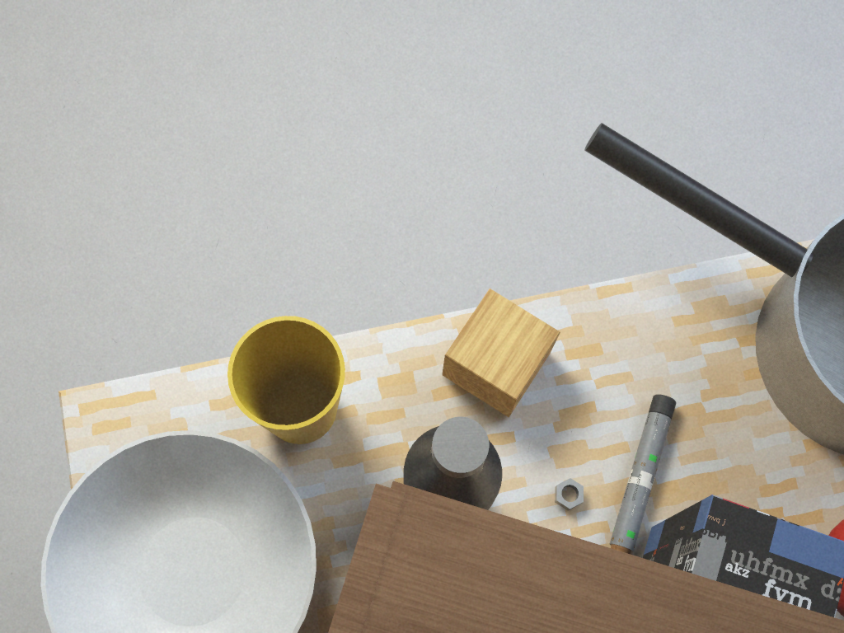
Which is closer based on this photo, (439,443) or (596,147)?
(439,443)

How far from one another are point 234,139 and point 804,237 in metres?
0.79

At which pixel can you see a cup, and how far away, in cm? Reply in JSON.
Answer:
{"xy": [288, 377], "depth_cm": 83.5}

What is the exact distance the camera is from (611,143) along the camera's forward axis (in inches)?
30.18

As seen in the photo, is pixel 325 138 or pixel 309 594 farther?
pixel 325 138

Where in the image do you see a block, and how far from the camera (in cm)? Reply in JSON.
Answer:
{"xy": [499, 352], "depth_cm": 78.9}

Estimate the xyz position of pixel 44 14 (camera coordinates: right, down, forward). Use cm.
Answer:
(-53.9, -43.2, 161.6)

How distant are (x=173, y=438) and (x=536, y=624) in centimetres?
36.2

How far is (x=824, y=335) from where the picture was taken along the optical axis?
2.803 ft

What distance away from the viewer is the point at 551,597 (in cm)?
49.7

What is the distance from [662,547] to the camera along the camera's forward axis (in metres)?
0.75

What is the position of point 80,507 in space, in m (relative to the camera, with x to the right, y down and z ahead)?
(-0.233, 0.130, 0.770)

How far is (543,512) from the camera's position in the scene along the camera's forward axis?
2.676 feet

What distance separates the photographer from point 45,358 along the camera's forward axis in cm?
146.8

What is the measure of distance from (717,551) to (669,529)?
0.10 metres

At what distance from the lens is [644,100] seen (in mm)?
1593

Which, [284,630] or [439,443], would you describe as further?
[284,630]

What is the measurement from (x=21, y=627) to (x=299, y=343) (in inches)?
31.57

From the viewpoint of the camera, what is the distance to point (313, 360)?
31.49 inches
